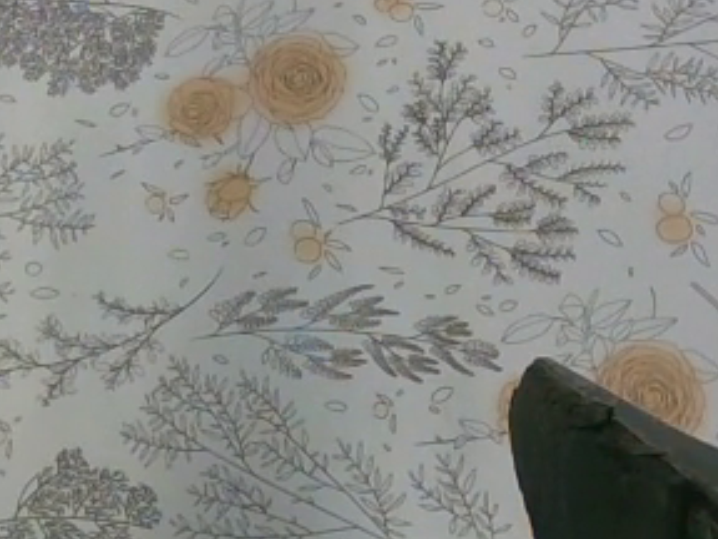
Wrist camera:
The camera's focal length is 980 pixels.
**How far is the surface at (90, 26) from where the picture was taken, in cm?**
40.5 cm

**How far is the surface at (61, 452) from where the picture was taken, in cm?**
36.4 cm

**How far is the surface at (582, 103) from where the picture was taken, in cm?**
39.8 cm

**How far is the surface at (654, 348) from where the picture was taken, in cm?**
37.6 cm

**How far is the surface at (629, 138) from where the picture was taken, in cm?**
39.5 cm

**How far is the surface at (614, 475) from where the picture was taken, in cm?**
11.4 cm

